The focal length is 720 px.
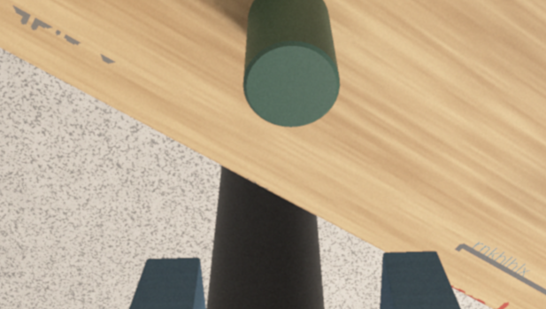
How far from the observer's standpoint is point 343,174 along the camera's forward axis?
279 mm

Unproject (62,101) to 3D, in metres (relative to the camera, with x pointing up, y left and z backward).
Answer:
(0.092, 0.367, -1.253)

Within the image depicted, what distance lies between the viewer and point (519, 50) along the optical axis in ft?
0.819

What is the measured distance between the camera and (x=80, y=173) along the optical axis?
1.336 metres

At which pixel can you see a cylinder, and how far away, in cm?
[290,57], 19.8 cm

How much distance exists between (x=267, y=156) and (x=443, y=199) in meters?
0.073

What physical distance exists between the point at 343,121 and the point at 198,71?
0.056m

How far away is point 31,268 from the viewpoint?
1466 mm

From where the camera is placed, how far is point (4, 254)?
144.5 cm

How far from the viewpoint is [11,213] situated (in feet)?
4.556

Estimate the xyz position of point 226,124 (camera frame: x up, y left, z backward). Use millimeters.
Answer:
(11, 17, -266)

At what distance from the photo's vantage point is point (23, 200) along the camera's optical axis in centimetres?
137.1

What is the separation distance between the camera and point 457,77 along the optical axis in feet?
0.838

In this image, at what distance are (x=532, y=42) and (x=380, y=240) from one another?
10.0 centimetres
